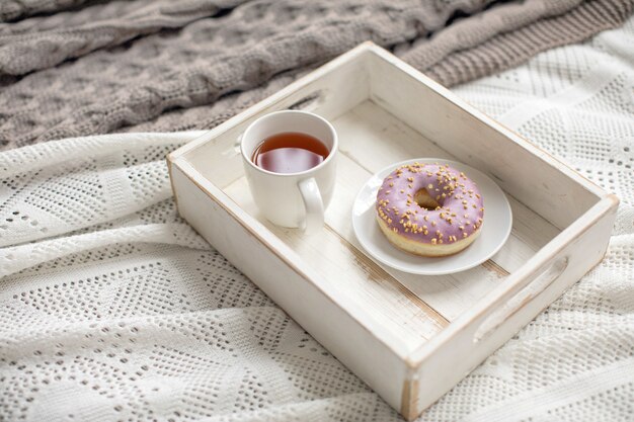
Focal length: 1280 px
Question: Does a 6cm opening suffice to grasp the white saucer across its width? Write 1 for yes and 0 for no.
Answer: 0

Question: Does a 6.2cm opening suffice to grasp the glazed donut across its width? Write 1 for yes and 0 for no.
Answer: 0

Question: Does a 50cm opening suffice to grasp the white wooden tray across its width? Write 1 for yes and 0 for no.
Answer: 1

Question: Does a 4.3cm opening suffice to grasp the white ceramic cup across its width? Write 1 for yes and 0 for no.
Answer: 0

